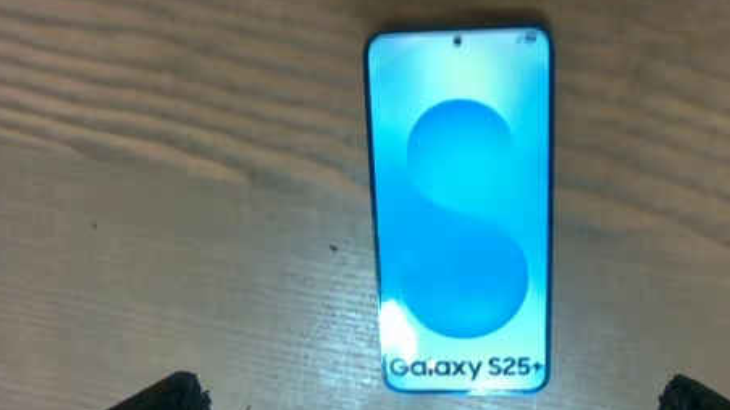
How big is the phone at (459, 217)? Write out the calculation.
Actual size ≈ 15.5 cm
Edges: (459, 29), (459, 391)
Size in the image = 391 - 29 = 362 px
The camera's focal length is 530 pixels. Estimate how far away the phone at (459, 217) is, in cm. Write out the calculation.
Distance from the camera = focal length · actual size / size in the image = 530 · 15.5 / 362 = 22.7 cm
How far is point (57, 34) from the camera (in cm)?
21.6
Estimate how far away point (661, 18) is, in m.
0.21
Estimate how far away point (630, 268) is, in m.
0.23
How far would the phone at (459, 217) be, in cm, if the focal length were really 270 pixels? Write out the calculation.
Distance from the camera = focal length · actual size / size in the image = 270 · 15.5 / 362 = 11.6 cm
